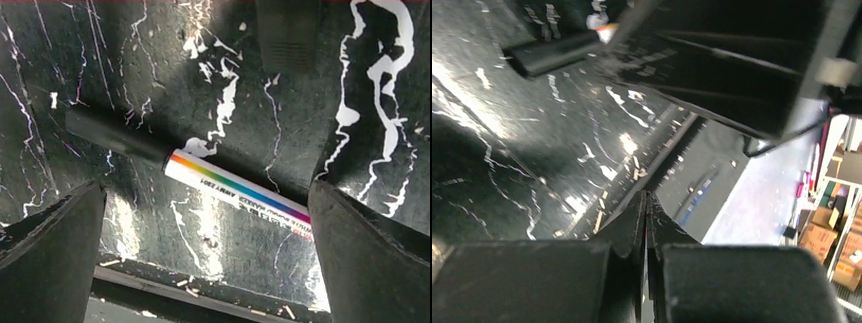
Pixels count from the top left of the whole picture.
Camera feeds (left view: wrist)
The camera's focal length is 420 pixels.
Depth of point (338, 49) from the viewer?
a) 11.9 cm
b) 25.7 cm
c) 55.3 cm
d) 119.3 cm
a)
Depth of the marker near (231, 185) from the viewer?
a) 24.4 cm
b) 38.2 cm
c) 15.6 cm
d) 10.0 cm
c)
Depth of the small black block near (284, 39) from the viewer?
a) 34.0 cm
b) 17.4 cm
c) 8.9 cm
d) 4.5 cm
c)
